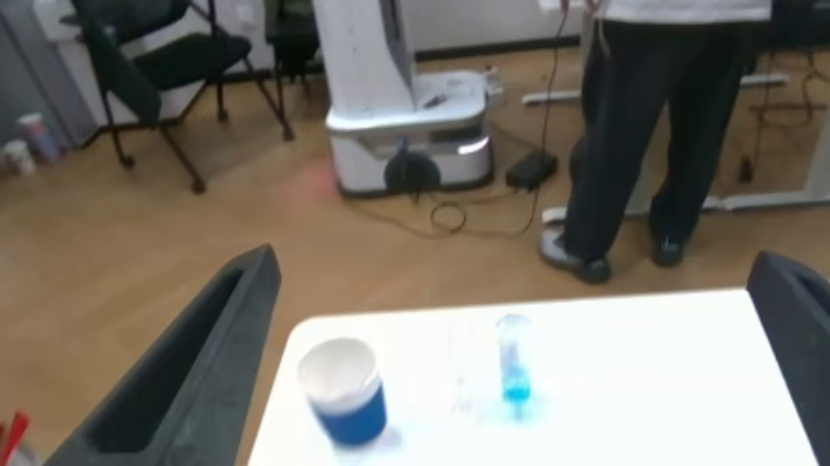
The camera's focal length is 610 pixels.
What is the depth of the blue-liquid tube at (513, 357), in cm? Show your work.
Physical size ≈ 8.3 cm
Edges: (513, 316), (515, 404)
Apparent size = √((515 − 513)² + (404 − 316)²) = 88 px
Distance from the camera = focal length × physical size / apparent size = 610 × 8.3 / 88 = 57.5 cm
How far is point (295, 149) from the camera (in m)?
2.647
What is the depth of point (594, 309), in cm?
68.8
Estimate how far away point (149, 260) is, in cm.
212.4
